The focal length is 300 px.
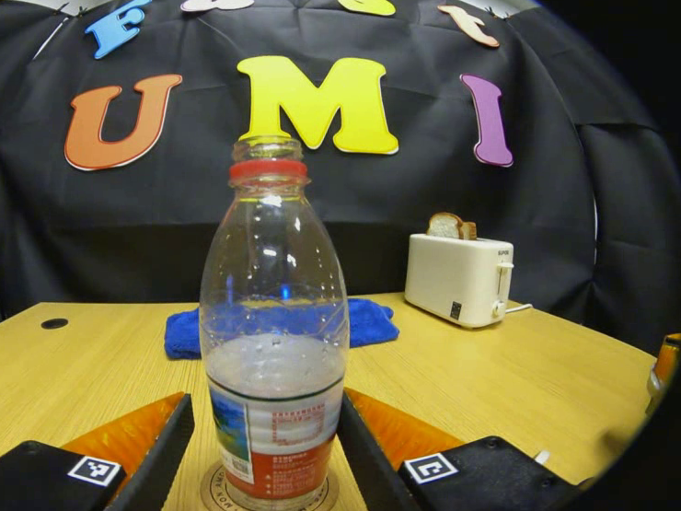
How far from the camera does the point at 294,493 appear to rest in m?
0.101

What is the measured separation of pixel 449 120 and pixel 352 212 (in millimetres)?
392

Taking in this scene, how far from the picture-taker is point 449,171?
65.4 cm

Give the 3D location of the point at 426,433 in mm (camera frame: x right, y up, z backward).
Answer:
(42, -81, -99)

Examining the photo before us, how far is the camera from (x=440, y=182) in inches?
25.65

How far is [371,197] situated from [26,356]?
2.253 ft

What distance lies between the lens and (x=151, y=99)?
0.455m

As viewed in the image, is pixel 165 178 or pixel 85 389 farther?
pixel 165 178

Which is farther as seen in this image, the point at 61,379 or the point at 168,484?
the point at 61,379

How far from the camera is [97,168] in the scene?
42.7 cm

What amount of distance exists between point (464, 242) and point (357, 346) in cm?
26.6

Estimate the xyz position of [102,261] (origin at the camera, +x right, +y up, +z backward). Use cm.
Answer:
(-46.9, -0.3, -44.7)

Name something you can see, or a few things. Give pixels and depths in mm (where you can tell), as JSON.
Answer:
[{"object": "smooth cream toaster", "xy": [458, 278], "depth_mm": 479}, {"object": "clear plastic water bottle", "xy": [273, 336]}, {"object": "soft blue cloth", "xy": [366, 320], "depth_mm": 427}, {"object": "table", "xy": [490, 382], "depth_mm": 276}]

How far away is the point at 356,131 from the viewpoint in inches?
23.46

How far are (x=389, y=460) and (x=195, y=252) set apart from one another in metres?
0.523

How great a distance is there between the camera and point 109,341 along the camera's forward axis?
0.293 m

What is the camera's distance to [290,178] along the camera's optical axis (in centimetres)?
10.9

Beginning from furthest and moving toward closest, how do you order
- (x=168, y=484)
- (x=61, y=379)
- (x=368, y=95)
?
1. (x=368, y=95)
2. (x=61, y=379)
3. (x=168, y=484)
